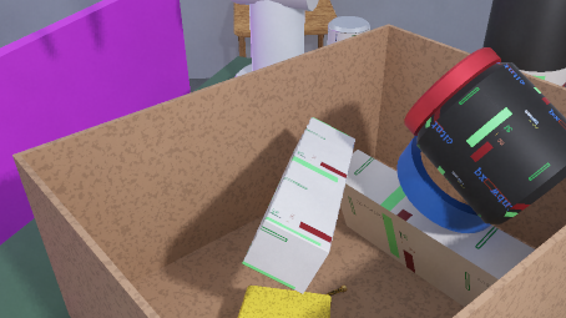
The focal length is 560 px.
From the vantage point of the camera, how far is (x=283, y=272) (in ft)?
1.191

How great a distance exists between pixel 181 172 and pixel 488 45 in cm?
33.1

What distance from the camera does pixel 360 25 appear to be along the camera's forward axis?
71.5 centimetres

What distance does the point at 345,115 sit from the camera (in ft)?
2.063

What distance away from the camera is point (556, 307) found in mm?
398

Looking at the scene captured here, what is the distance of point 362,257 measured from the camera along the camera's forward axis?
552 millimetres

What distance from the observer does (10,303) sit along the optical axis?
509 millimetres

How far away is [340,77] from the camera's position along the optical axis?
0.596 metres

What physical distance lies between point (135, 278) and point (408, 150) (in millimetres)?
278

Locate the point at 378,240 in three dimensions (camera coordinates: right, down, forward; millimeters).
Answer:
(94, 80, 550)

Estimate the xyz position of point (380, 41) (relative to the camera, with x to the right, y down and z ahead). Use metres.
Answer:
(0.105, -0.125, 0.614)

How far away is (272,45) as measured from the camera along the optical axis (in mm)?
763

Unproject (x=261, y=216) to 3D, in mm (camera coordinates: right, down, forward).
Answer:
(-24, 63, 607)

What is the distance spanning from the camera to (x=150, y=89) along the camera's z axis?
95.7 centimetres
